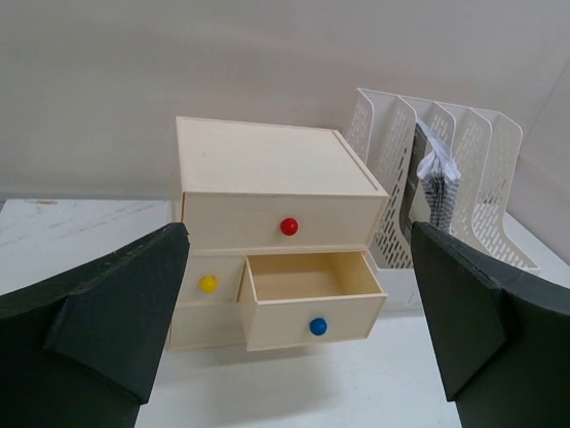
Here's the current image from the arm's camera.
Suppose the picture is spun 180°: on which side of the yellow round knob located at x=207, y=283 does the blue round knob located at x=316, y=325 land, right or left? left
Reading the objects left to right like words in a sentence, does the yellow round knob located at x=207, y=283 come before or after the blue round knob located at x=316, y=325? before
